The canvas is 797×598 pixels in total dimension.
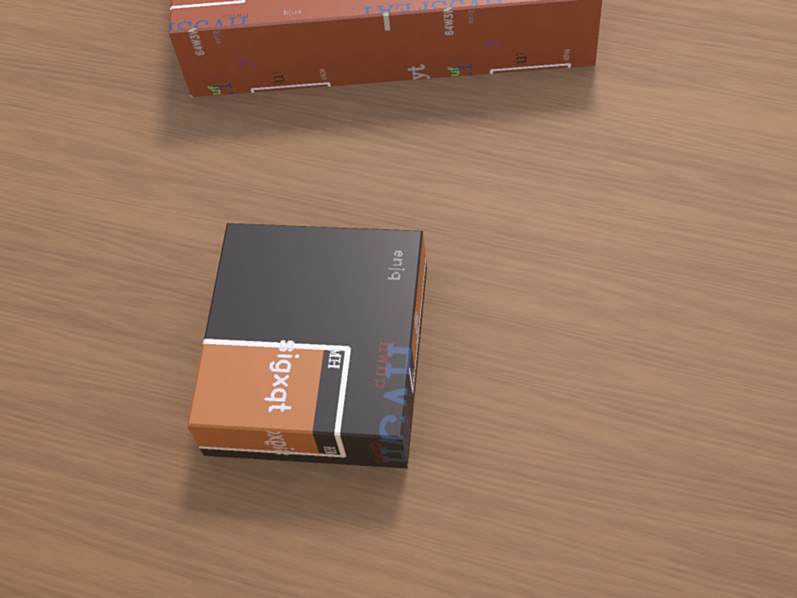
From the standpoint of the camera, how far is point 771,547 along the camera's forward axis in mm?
387

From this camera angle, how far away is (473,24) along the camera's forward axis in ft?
1.528

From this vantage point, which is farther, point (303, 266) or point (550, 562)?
point (303, 266)

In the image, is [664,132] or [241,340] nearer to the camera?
[241,340]

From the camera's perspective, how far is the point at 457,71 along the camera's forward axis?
0.490 meters

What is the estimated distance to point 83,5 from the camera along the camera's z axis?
52.9 centimetres

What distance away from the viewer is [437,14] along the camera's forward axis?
460 millimetres

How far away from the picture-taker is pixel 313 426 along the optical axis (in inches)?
15.35

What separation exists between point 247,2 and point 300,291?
128mm

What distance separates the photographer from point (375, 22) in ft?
1.517

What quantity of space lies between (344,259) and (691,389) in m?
0.131

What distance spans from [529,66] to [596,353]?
132 millimetres

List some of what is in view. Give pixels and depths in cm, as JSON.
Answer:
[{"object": "box", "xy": [311, 345], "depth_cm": 40.5}]

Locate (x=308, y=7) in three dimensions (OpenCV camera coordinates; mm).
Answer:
(-35, -114, 464)

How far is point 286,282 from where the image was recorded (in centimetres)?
41.8

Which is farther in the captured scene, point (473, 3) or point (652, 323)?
point (473, 3)

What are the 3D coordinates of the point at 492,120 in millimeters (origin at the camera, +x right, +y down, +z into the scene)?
(38, -72, 481)

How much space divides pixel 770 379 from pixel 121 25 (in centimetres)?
31.1
